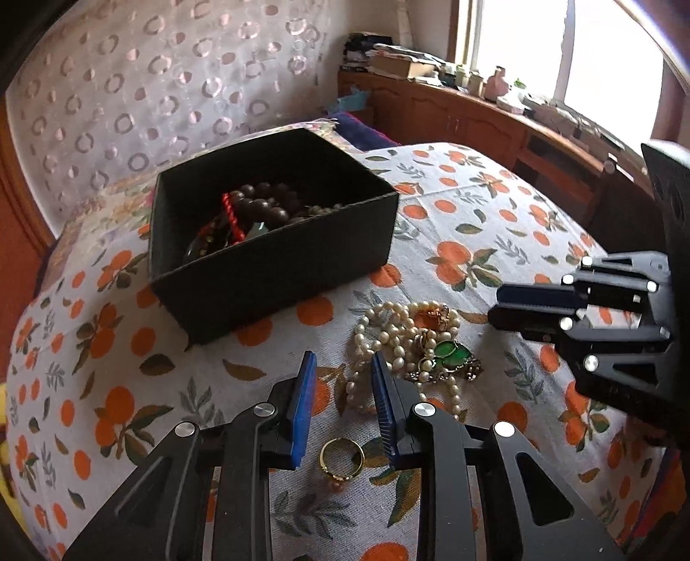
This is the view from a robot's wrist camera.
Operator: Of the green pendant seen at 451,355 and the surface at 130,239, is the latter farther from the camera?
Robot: Yes.
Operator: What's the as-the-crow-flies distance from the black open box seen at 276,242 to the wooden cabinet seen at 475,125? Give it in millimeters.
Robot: 1370 mm.
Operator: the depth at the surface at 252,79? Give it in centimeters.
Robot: 128.4 cm.
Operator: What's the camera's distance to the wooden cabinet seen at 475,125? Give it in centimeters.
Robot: 99.5 cm.
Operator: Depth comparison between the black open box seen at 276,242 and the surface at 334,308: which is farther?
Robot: The surface at 334,308.
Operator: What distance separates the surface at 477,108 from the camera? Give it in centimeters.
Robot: 92.3 cm.
